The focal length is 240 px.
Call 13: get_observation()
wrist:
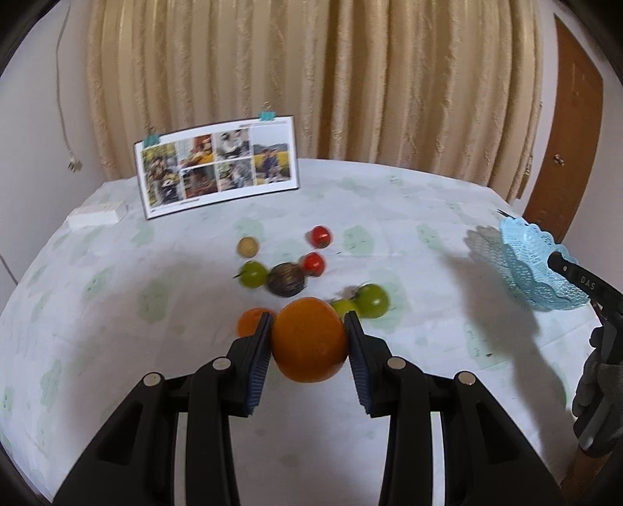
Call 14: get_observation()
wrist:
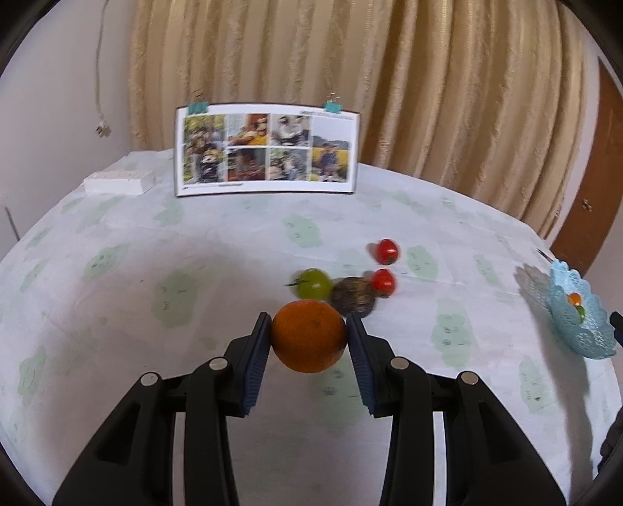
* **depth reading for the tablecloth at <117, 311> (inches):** 6
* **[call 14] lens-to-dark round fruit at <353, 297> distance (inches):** 8
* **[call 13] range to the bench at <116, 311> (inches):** 8
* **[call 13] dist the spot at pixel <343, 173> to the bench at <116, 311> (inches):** 19
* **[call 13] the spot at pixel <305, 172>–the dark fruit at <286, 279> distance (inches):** 13
